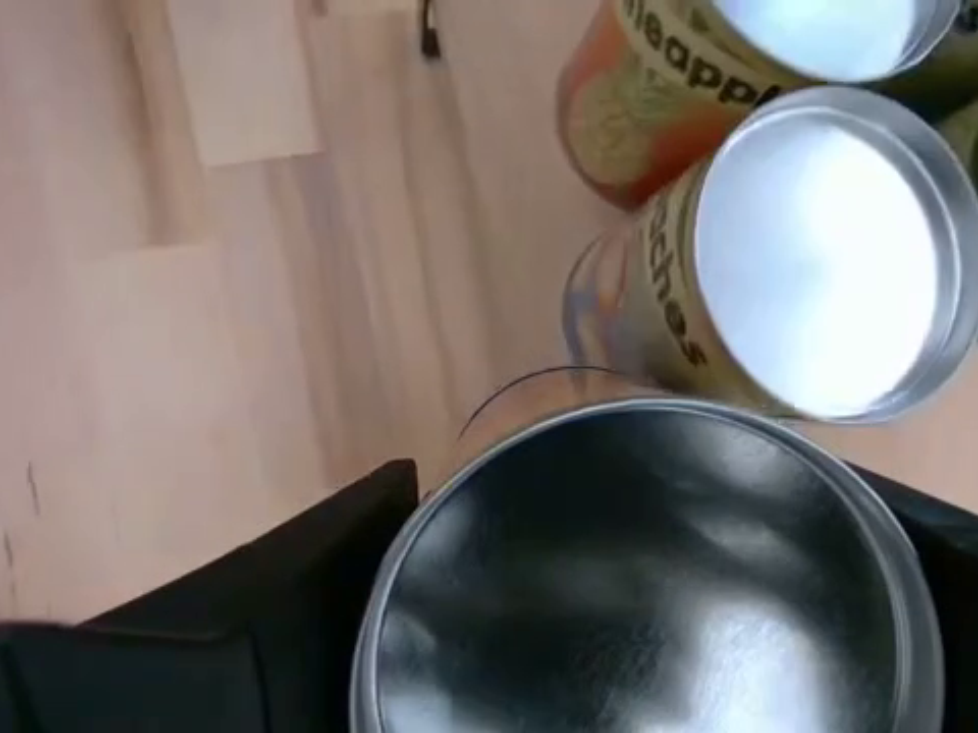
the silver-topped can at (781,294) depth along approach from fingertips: 2.9 cm.
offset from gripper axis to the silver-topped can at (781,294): Right: 3.1 cm, up: 2.5 cm.
